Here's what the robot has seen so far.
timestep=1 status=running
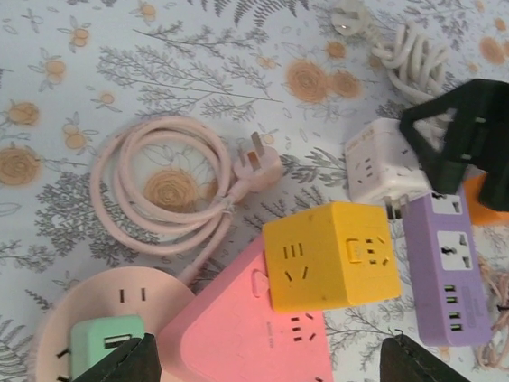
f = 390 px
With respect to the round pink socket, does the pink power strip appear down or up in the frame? down
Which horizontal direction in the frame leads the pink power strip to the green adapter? left
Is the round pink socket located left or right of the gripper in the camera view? left
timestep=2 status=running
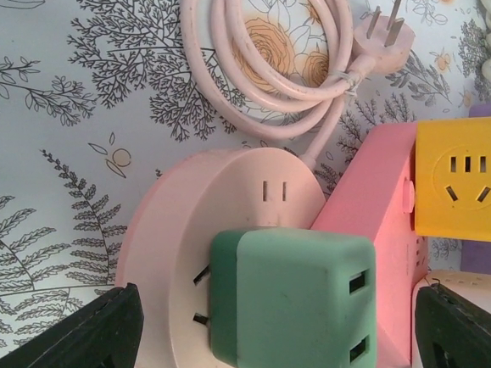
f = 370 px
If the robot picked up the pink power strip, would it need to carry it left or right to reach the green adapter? left
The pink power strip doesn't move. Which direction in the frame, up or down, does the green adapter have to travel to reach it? up
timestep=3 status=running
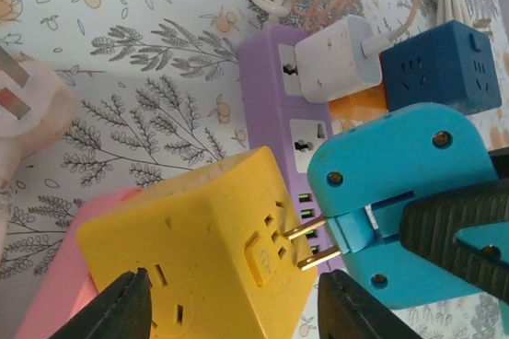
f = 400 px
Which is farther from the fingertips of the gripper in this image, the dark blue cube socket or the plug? the dark blue cube socket
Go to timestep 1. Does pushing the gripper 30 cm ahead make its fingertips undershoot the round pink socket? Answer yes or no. no
